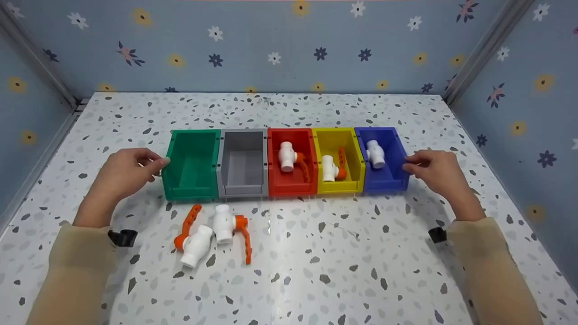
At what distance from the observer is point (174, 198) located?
50.1 centimetres

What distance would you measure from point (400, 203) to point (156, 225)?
21.08 inches

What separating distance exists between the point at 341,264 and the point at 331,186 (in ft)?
0.53

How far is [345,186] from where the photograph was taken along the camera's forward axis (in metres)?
0.53

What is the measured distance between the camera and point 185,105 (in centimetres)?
69.7

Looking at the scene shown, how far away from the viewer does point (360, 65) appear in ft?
2.36

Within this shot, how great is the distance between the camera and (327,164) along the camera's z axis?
555mm

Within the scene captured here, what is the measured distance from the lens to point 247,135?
60.3 centimetres

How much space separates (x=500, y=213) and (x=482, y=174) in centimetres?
11.2

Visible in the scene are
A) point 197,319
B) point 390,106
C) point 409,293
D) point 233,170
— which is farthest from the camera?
point 390,106

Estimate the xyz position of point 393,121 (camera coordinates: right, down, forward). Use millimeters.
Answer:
(298, -134, 722)

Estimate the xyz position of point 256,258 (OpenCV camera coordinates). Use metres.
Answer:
(-0.077, 0.180, 0.463)

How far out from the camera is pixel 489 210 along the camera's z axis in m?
0.56

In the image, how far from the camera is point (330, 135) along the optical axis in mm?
621

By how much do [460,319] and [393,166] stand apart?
32.2cm

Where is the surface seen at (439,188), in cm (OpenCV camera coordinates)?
(27.6, 4.5, 45.8)

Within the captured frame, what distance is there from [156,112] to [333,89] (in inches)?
21.04

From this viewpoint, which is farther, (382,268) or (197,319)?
(382,268)

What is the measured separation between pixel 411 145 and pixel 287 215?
41.0 cm

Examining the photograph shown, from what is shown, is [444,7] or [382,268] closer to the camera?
[382,268]

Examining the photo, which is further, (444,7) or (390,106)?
(390,106)

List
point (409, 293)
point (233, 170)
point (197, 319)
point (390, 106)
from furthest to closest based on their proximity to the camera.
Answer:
point (390, 106)
point (233, 170)
point (409, 293)
point (197, 319)

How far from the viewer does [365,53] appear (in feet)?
2.27
